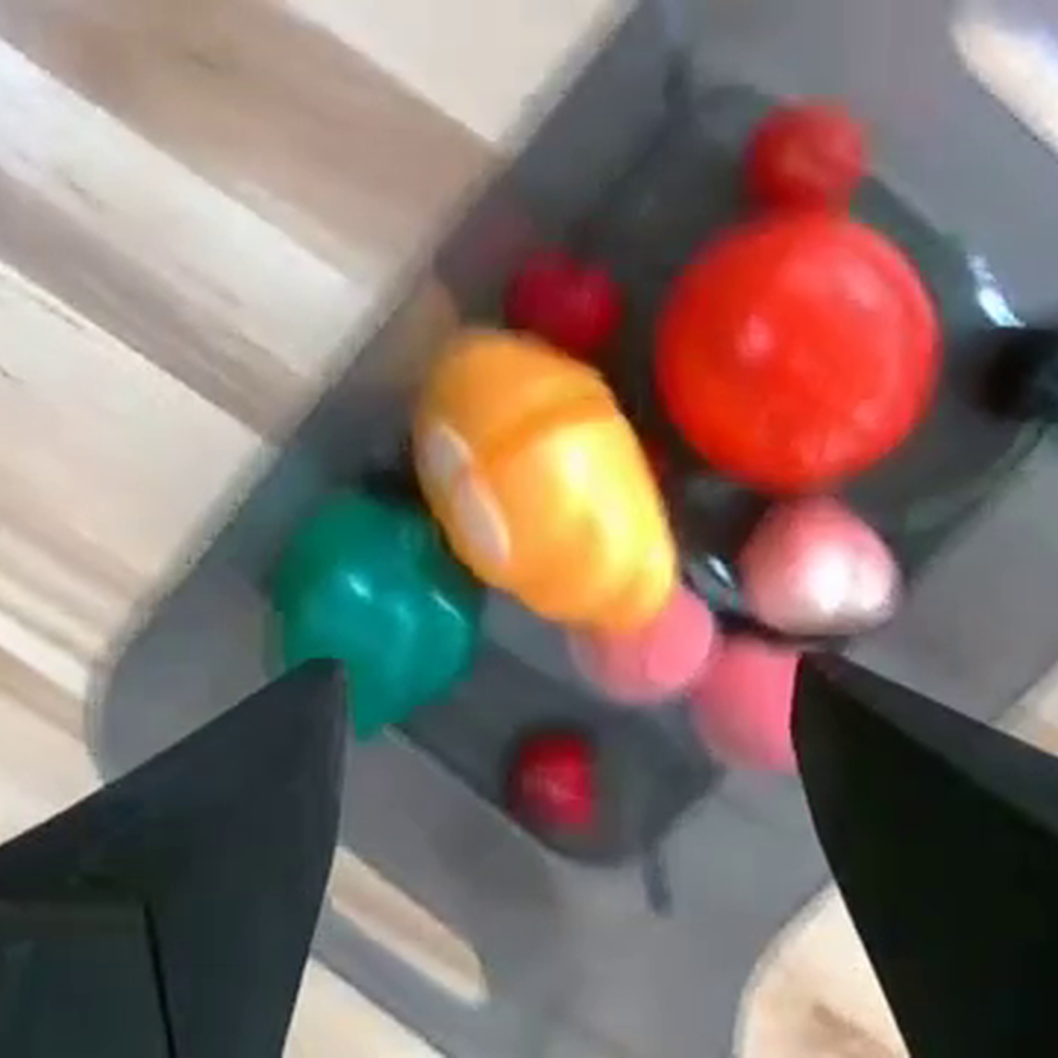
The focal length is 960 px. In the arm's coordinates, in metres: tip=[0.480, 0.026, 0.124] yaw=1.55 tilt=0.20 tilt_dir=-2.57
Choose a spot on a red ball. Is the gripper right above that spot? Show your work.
Red ball: at (797, 336)
Where the gripper would land: (593, 551)
Offset right in the image ≈ 0.037 m
Offset up in the image ≈ 0.041 m
Image right, in the arm's axes = (cos(yaw), sin(yaw)) = (cos(1.55), sin(1.55)) = (0.021, 1.000)
Image up, in the arm's axes = (-sin(yaw), cos(yaw)) = (-1.000, 0.021)
Move = offset right × image right + offset up × image up = 0.037 × (0.021, 1.000) + 0.041 × (-1.000, 0.021) = (-0.040, 0.038) m
Goal = tip + move = (0.480, 0.026) + (-0.040, 0.038) = (0.440, 0.064) m
Length of the move = √((-0.040)² + 0.038²) = 0.055 m
Lined up (within 0.02 m)? 0.055 ≥ 0.02, so no
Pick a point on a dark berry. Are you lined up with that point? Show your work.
Dark berry: at (1053, 371)
Where the gripper would land: (593, 551)
Offset right in the image ≈ 0.096 m
Offset up in the image ≈ 0.034 m
Image right, in the arm's axes = (cos(yaw), sin(yaw)) = (cos(1.55), sin(1.55)) = (0.021, 1.000)
Image up, in the arm's axes = (-sin(yaw), cos(yaw)) = (-1.000, 0.021)
Move = offset right × image right + offset up × image up = 0.096 × (0.021, 1.000) + 0.034 × (-1.000, 0.021) = (-0.032, 0.097) m
Goal = tip + move = (0.480, 0.026) + (-0.032, 0.097) = (0.448, 0.123) m
Length of the move = √((-0.032)² + 0.097²) = 0.102 m
Lined up (within 0.02 m)? 0.102 ≥ 0.02, so no
